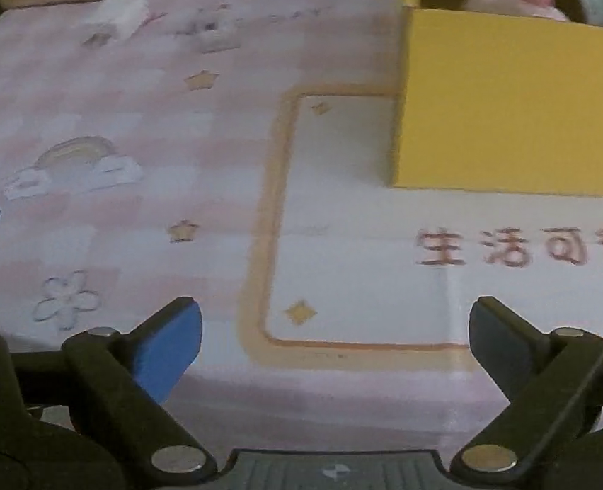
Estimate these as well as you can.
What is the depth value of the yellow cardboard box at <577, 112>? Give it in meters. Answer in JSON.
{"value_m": 0.243}

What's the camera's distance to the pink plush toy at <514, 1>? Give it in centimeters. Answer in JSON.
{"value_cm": 28.6}

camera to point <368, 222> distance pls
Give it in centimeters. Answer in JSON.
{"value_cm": 29.3}

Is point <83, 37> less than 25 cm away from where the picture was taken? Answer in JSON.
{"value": false}

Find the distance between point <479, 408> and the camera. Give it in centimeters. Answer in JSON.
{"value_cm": 22.9}

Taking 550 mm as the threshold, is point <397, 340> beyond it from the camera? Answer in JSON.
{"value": false}

